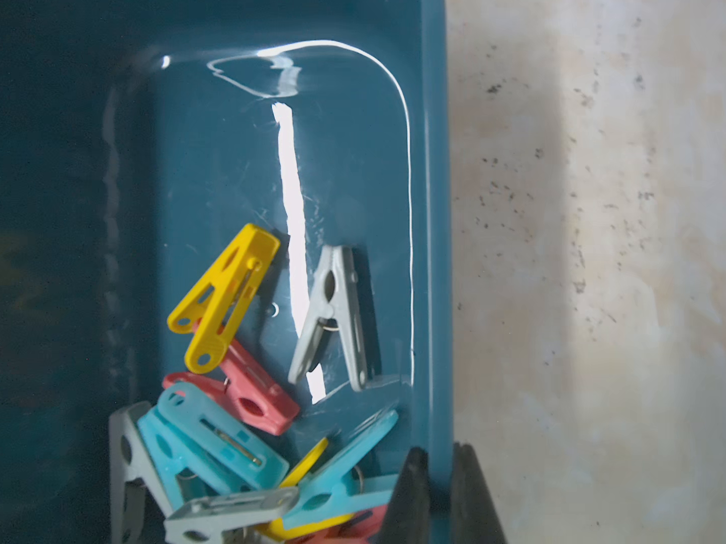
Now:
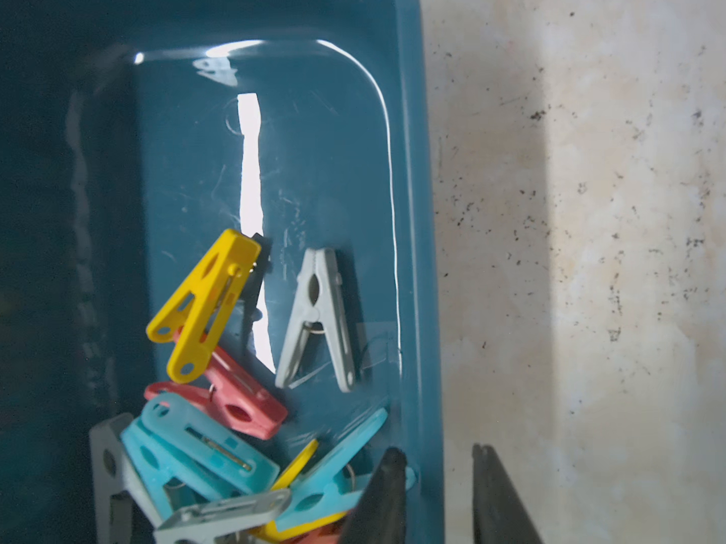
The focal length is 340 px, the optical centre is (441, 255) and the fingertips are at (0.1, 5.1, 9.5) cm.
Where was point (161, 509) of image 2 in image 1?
[172, 499]
